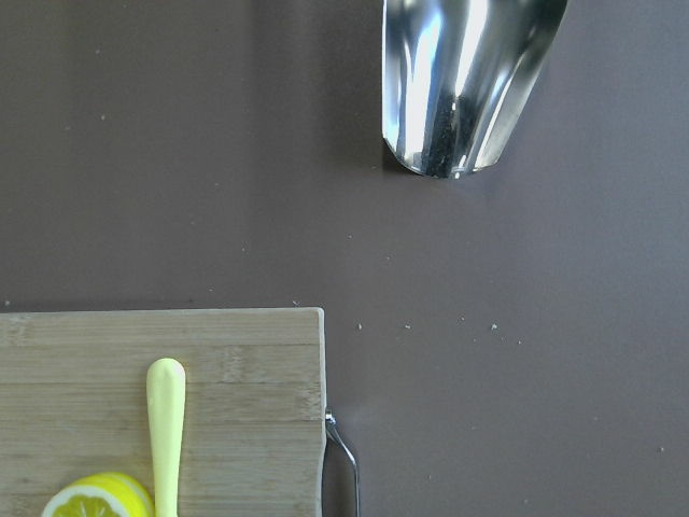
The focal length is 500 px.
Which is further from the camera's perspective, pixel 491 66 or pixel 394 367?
pixel 394 367

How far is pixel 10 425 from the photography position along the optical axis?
0.30 meters

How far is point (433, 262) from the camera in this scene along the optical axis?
308 mm

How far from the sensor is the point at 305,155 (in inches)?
12.29

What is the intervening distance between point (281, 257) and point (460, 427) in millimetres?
152

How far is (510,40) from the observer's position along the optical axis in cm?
28.3

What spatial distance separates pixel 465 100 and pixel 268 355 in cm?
18.9

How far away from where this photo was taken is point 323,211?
0.31 m

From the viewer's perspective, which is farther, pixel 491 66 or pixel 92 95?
pixel 92 95

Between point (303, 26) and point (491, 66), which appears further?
point (303, 26)

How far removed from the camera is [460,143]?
0.29 meters

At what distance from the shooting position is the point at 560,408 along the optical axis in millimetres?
304

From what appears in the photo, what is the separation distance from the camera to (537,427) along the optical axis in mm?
304

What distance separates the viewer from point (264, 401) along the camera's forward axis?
296mm

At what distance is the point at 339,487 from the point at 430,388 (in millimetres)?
83

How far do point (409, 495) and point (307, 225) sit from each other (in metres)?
0.18

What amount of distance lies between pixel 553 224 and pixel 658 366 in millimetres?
106

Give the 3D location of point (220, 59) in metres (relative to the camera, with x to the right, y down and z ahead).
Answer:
(-0.080, -0.125, 0.315)

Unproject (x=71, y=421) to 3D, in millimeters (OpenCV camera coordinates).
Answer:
(-166, 100, 300)

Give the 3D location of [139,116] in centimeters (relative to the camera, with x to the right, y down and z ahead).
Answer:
(-13.2, -8.9, 31.8)

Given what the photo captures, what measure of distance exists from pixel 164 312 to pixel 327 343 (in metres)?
0.10
